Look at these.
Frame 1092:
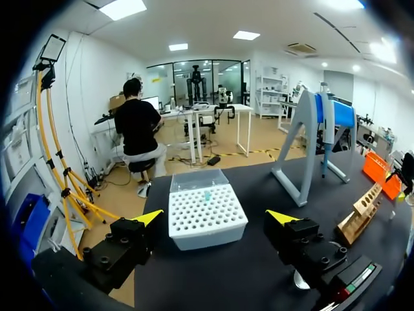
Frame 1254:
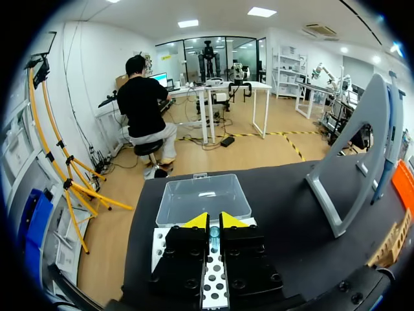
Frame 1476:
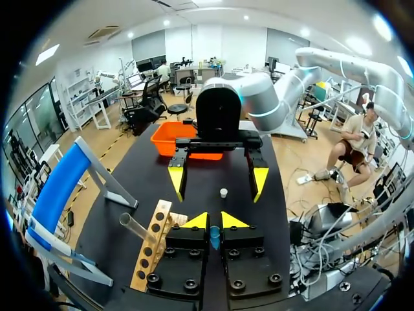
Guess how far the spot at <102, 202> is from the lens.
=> 37.8cm.
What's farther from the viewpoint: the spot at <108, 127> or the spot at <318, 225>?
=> The spot at <108, 127>.
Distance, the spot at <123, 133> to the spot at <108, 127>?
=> 67.9cm.
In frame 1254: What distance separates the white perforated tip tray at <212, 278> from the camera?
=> 10.5cm.
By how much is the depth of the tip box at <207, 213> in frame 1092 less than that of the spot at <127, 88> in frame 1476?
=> 183.0cm.
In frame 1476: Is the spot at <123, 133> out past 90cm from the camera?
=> Yes.
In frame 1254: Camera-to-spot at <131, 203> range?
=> 115.0cm.
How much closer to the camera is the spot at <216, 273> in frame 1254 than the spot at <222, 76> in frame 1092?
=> 480.6cm.
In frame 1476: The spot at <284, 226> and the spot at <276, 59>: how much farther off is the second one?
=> 309.6cm.
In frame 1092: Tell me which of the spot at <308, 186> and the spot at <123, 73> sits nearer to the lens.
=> The spot at <308, 186>.
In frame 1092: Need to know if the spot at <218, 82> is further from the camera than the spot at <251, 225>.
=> Yes.
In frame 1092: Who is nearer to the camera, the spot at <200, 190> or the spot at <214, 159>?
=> The spot at <200, 190>.
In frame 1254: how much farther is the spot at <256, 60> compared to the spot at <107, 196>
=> 300.4cm.
